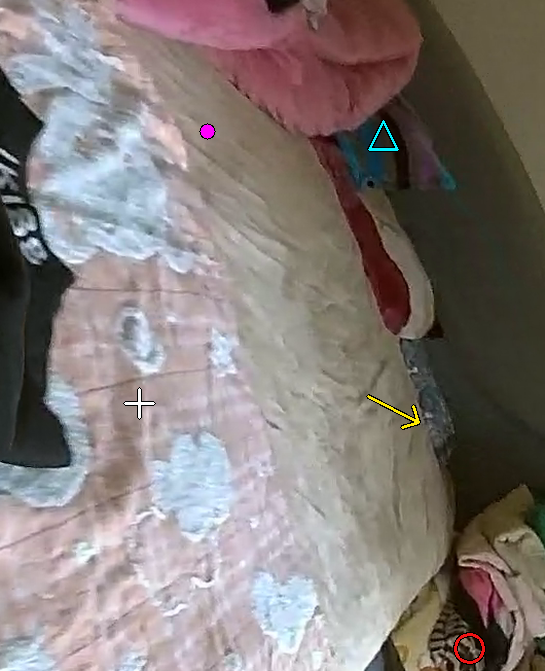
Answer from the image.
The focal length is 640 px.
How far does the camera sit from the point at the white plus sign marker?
49.2 cm.
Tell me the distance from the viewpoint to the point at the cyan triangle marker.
189.5 cm.
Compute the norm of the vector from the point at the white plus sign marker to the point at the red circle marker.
126.9 cm.
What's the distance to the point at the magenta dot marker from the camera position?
94.5 cm.
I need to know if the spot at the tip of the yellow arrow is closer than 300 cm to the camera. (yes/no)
Yes.
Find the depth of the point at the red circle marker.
135.7 cm.
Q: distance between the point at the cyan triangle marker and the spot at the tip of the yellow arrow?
87.2 cm.
